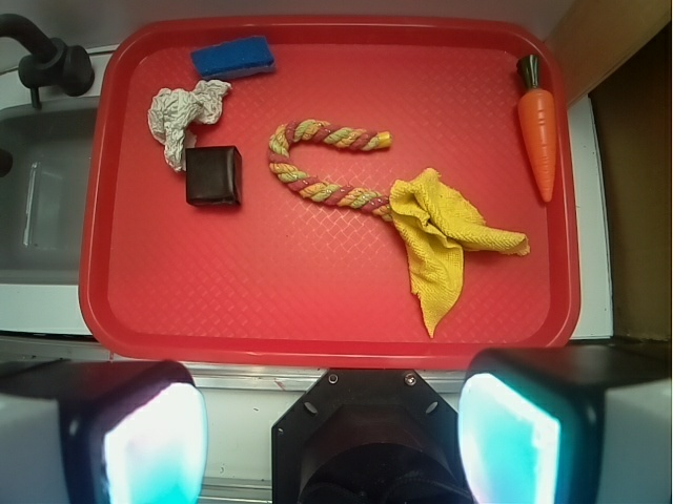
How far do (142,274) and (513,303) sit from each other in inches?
13.33

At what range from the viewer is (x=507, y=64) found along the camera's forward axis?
0.33 meters

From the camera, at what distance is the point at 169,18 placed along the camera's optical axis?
0.33 m

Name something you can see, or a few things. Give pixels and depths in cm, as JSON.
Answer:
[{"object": "black block", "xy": [212, 174], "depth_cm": 29.8}, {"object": "blue sponge", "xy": [232, 58], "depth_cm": 32.1}, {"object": "tray", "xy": [317, 285], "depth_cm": 31.4}, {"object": "white wad", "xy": [182, 110], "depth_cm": 30.1}, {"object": "toy carrot", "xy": [539, 130], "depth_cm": 30.0}, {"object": "yellow cloth", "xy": [442, 236], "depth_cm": 28.3}]

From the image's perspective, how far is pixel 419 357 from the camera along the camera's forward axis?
28.7 centimetres

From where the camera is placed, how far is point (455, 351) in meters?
0.29

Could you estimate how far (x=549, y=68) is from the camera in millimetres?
309

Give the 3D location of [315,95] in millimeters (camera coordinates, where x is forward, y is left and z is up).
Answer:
(328, 4, 155)

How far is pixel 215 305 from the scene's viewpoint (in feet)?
1.03

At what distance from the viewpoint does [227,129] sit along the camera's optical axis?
0.33 meters

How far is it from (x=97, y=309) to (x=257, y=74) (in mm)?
266

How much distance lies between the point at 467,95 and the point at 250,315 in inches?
11.51

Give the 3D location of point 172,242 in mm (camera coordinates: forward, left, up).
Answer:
(319, 136, 14)

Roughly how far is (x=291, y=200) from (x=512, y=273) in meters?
0.21

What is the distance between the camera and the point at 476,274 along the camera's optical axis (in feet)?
1.01
